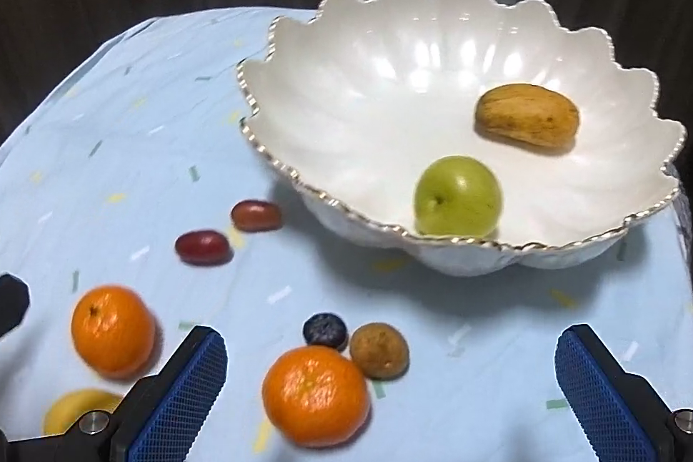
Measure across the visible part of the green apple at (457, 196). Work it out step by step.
Real span ≈ 4.6 cm
Endpoints: (414, 194), (502, 199)
Apparent span = √((502 - 414)² + (199 - 194)²) = 88 px
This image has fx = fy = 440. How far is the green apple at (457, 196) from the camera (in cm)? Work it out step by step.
Distance = focal length · real span / apparent span = 440 · 4.6 / 88 = 23.0 cm
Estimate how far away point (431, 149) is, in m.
0.304
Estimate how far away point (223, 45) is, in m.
0.394
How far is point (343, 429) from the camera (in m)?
0.165
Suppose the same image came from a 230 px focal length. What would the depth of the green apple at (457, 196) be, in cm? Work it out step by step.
Distance = focal length · real span / apparent span = 230 · 4.6 / 88 = 12.0 cm
